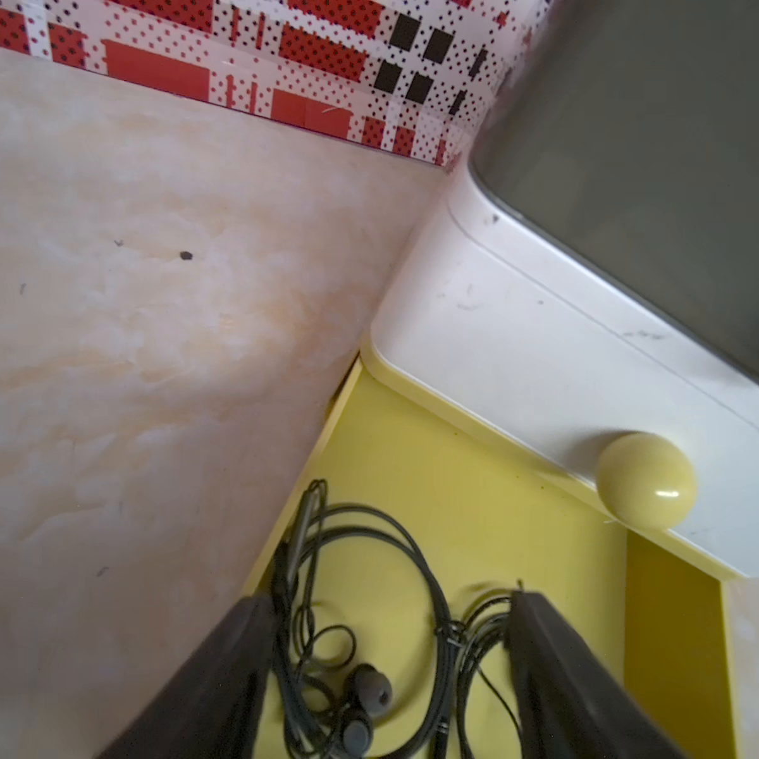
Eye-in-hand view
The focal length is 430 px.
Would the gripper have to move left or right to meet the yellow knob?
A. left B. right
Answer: B. right
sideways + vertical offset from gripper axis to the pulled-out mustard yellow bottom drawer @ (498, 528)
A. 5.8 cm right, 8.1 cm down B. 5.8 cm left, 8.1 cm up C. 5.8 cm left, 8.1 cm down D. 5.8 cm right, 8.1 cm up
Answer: A. 5.8 cm right, 8.1 cm down
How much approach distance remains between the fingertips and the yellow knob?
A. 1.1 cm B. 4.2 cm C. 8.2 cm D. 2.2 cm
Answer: B. 4.2 cm
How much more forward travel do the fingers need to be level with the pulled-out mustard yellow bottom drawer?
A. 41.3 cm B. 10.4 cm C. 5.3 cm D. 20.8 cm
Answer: B. 10.4 cm
